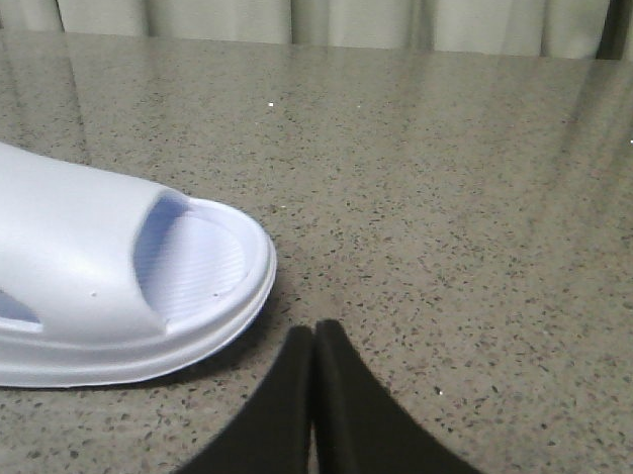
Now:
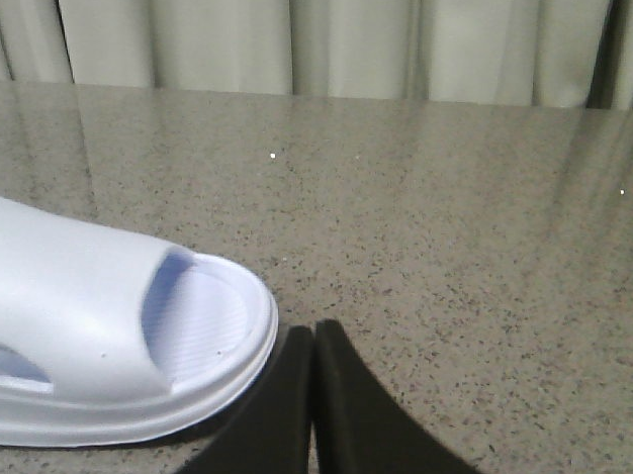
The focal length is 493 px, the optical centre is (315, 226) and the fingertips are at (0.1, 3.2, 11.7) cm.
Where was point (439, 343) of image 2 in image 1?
[442, 288]
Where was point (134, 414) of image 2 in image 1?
[129, 355]
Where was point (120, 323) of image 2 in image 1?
[112, 265]
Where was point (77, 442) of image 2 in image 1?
[70, 382]
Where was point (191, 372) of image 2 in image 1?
[186, 313]
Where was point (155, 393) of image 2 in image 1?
[149, 334]
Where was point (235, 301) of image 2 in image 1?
[232, 245]
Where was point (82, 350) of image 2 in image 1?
[72, 290]
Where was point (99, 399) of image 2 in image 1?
[91, 340]
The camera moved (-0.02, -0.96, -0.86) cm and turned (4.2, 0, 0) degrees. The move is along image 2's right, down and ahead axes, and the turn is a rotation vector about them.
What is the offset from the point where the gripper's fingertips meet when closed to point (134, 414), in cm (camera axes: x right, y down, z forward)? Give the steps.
Match in image 1: (129, 355)
Lens distortion: small
With the camera's turn undone = (129, 355) rotated by (-4.2, 0, 0) degrees = (125, 394)
Parallax in y = 394 - 414 = -20 px
Pixels from centre = 394 - 226 = 168 px
Depth = (focal length * move down - pixels from centre * move ahead) / parallax = (493 * (-0.96) - 168 * (-0.86)) / (-20) = (-473.28 - (-144.48)) / (-20) = -328.8 / (-20) = 16.4 cm
Right of the camera = (x - centre x) * depth / focal length = (134 - 315) * 16.4 / 493 = -6.0 cm
Down from the camera = (y - centre y) * depth / focal length = (414 - 226) * 16.4 / 493 = 6.3 cm
From the fingertips = (right, down, depth) - fingertips = (-6.0, 6.3, 16.4) - (0.1, 3.2, 11.7) = (-6.1, 3.1, 4.7) cm
Would the fingertips close on that exact spot? no
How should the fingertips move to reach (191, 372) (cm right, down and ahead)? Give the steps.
Match in image 1: (186, 313)
Lens distortion: small
With the camera's turn undone = (186, 313) rotated by (-4.2, 0, 0) degrees = (184, 351)
Parallax in y = 351 - 372 = -21 px
Pixels from centre = 351 - 226 = 125 px
Depth = (focal length * move down - pixels from centre * move ahead) / parallax = (493 * (-0.96) - 125 * (-0.86)) / (-21) = (-473.28 - (-107.5)) / (-21) = -365.78 / (-21) = 17.4 cm
Right of the camera = (x - centre x) * depth / focal length = (191 - 315) * 17.4 / 493 = -4.4 cm
Down from the camera = (y - centre y) * depth / focal length = (372 - 226) * 17.4 / 493 = 5.2 cm
From the fingertips = (right, down, depth) - fingertips = (-4.4, 5.2, 17.4) - (0.1, 3.2, 11.7) = (-4.5, 2.0, 5.7) cm
Would the fingertips close on that exact spot? no
